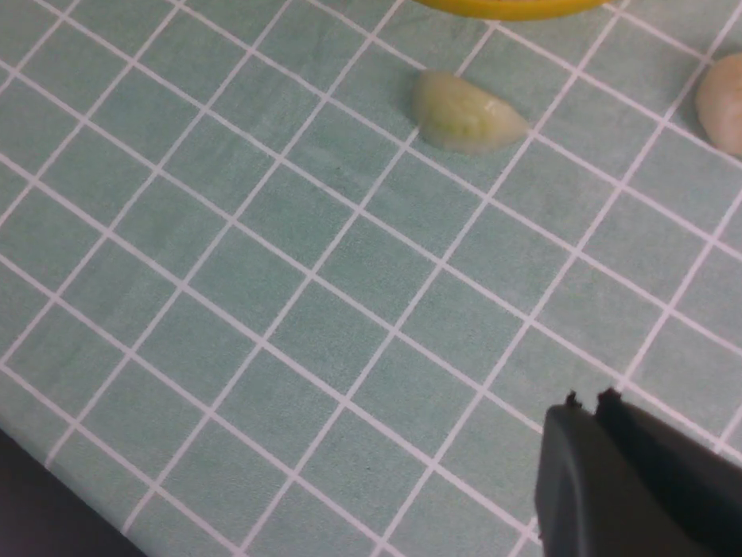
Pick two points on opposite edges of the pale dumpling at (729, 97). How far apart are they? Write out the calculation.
True span ≈ 4.6 cm
Endpoints: (729, 56), (730, 154)
Span in the image = √((730 - 729)² + (154 - 56)²) = 98 px
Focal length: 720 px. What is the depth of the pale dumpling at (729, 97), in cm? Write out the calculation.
Distance from the camera = focal length × true span / span in the image = 720 × 4.6 / 98 = 33.8 cm
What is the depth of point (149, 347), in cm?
34.3
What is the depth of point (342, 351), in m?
0.336
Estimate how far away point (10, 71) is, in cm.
38.2
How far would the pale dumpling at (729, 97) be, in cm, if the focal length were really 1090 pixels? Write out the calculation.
Distance from the camera = focal length × true span / span in the image = 1090 × 4.6 / 98 = 51.2 cm
